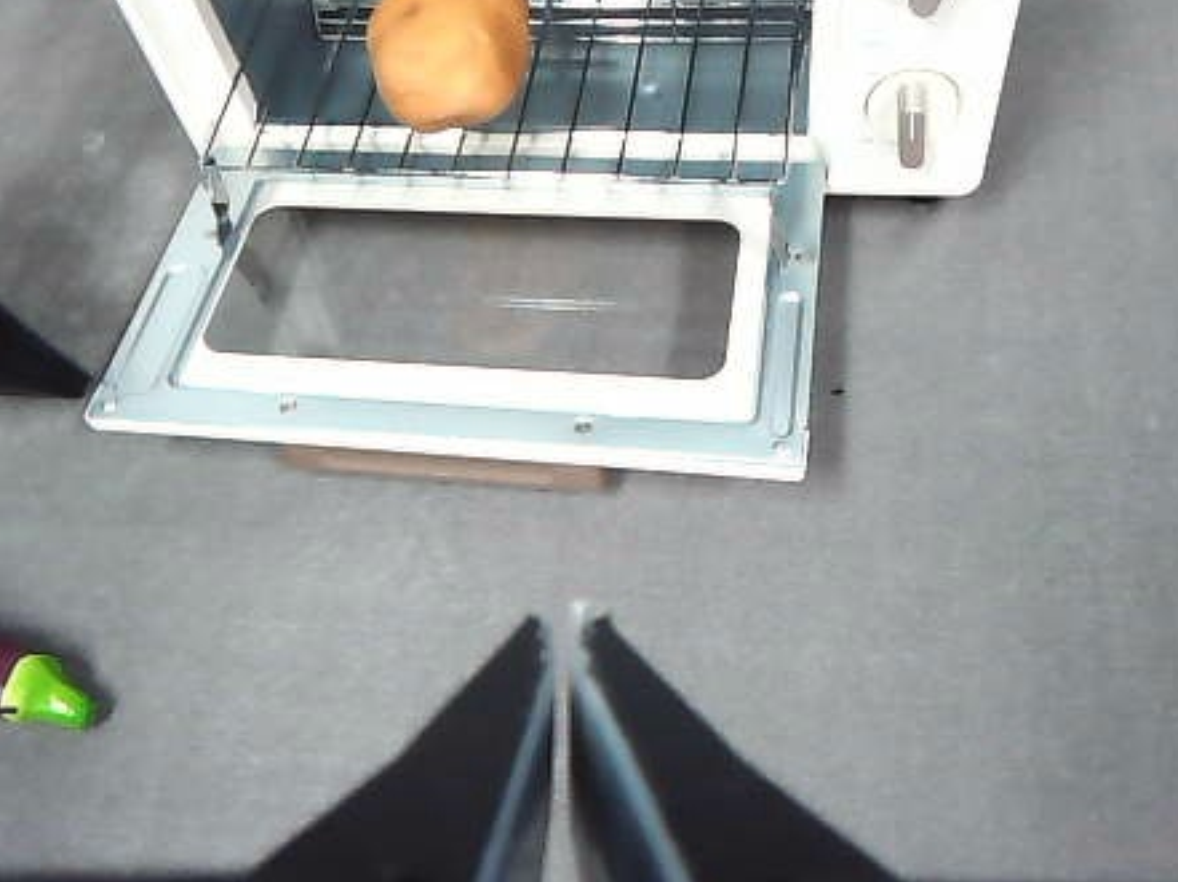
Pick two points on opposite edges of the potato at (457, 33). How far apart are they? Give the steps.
Actual size: about 6.8 cm
Edge pixels: (367, 40), (527, 28)
Size in pixels = sqrt((527 - 367)^2 + (40 - 28)^2) = 160 px
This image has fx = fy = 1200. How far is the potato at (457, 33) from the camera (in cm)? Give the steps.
Depth = focal length * actual size / size in pixels = 1200 * 6.8 / 160 = 51.0 cm
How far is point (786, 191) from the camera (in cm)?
53.8
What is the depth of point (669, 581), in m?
0.471
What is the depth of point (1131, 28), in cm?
60.9
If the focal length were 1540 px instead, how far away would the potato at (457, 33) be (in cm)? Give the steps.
Depth = focal length * actual size / size in pixels = 1540 * 6.8 / 160 = 65.5 cm
